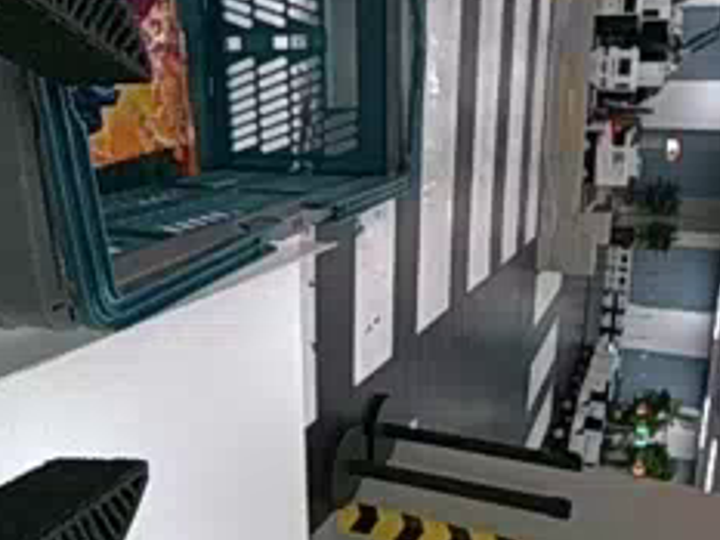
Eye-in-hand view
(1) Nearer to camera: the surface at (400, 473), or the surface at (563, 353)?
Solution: The surface at (400, 473).
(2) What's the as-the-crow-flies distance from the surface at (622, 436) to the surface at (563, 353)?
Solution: 1.65 m.
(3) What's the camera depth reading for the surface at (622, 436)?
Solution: 10.17 m.
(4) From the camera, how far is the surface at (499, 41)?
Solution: 4.29 m.
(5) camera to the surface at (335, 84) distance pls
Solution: 0.46 m.
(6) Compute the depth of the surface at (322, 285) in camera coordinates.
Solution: 2.37 m.
